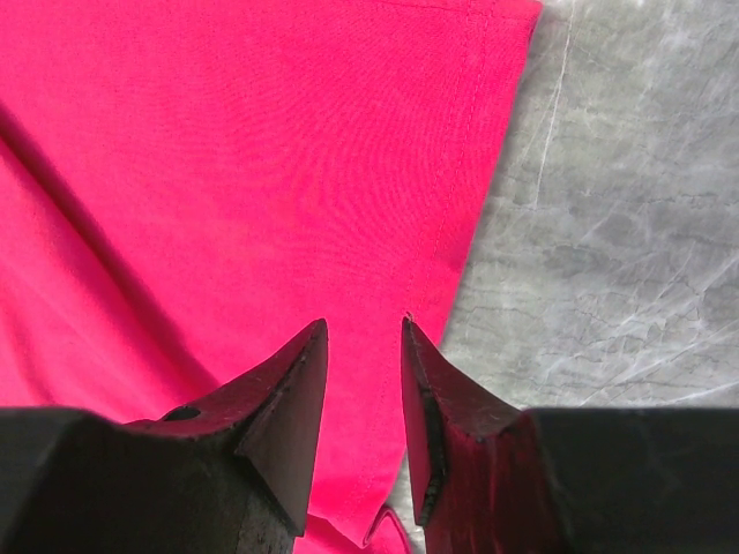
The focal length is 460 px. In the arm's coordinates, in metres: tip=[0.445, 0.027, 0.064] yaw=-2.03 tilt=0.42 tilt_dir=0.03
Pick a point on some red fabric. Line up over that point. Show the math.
Red fabric: at (229, 172)
Where the gripper would land: (391, 263)
Error right in the image ≈ -0.067 m
Error up in the image ≈ 0.036 m
Image right, in the arm's axes = (cos(yaw), sin(yaw)) = (cos(-2.03), sin(-2.03)) = (-0.443, -0.896)
Image up, in the arm's axes = (-sin(yaw), cos(yaw)) = (0.896, -0.443)
Move = error right × image right + error up × image up = -0.067 × (-0.443, -0.896) + 0.036 × (0.896, -0.443) = (0.062, 0.044) m
Target = tip + move = (0.445, 0.027) + (0.062, 0.044) = (0.507, 0.071) m
Length of the move = √(0.062² + 0.044²) = 0.076 m
Lined up already (within 0.02 m)? 0.076 ≥ 0.02, so no
